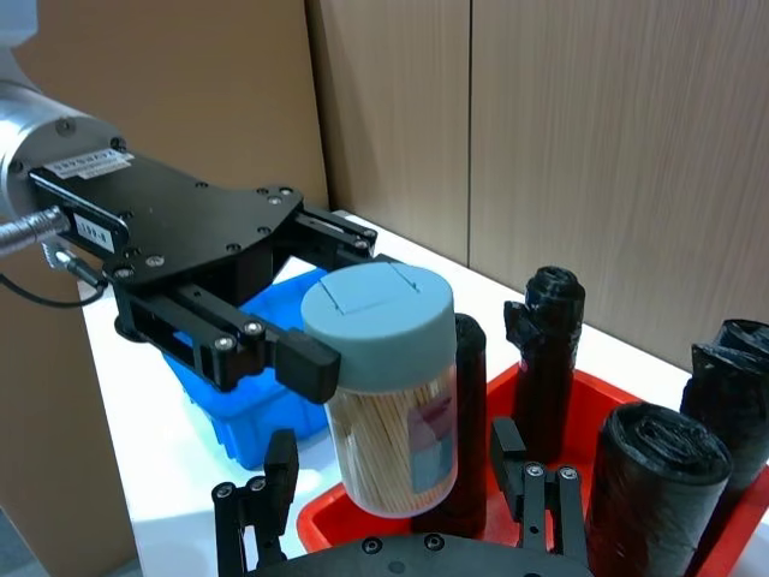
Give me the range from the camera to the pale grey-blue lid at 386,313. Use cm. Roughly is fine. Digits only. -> 14
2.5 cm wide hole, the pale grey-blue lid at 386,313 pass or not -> nope
